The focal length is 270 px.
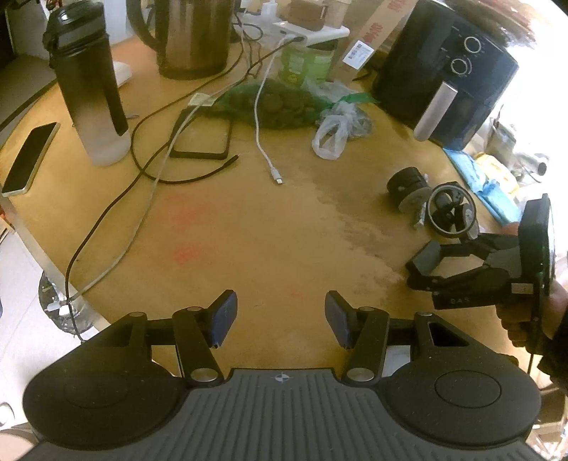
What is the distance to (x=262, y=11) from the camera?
1.846 ft

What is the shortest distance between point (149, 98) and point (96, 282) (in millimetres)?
336

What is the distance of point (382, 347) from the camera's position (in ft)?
0.230

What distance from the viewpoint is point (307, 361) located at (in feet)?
0.808

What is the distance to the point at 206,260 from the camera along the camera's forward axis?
0.276 metres

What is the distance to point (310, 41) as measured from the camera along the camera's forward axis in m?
0.328

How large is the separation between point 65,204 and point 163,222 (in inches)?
6.27

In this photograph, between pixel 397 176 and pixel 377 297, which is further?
pixel 397 176

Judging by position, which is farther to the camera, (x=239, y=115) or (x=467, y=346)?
(x=239, y=115)

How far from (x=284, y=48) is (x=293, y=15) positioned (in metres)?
0.087

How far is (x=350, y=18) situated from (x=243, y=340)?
1.907 feet

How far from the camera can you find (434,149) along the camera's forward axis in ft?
1.552

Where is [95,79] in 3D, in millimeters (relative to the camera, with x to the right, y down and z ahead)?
(-204, -173, 196)

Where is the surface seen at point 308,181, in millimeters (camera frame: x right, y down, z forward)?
(36, -76, 352)

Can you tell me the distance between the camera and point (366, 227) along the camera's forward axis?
13.25 inches

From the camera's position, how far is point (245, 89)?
0.366 m

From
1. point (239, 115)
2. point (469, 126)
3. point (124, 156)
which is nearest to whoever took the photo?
point (124, 156)

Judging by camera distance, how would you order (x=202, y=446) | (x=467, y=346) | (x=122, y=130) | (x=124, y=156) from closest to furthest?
(x=202, y=446) → (x=467, y=346) → (x=122, y=130) → (x=124, y=156)

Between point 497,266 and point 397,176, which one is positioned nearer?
point 497,266

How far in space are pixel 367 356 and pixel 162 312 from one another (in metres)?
0.231

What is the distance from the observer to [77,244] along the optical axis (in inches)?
9.78

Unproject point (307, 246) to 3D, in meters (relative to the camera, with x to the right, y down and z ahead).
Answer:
(0.031, 0.011, 0.306)

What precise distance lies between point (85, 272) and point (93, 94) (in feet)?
0.668
